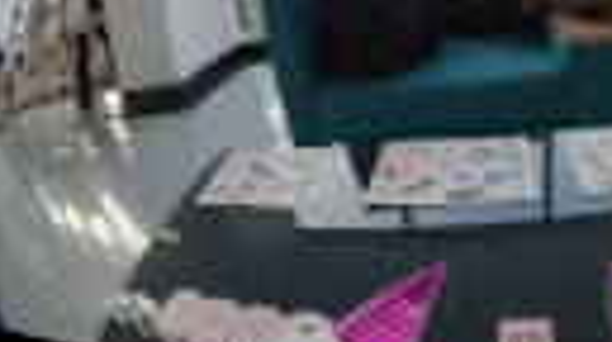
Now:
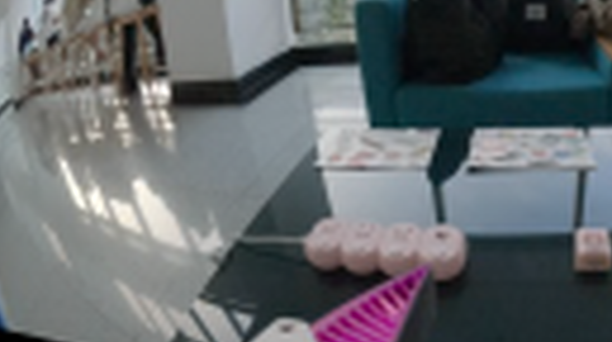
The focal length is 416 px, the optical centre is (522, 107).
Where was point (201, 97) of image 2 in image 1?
[149, 105]
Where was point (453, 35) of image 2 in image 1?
[373, 21]
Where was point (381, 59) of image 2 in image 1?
[294, 55]
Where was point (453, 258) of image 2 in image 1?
out of view
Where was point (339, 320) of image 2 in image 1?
on the gripper
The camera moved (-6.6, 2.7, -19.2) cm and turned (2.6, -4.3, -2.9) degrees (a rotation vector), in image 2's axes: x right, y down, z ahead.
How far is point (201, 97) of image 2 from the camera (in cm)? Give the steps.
Match in image 1: (149, 105)
Lens distortion: too large to triangulate
Estimated depth ≈ 222.8 cm
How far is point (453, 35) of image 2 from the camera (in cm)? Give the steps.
Match in image 1: (373, 21)
Lens distortion: too large to triangulate
Estimated depth ≈ 105.9 cm
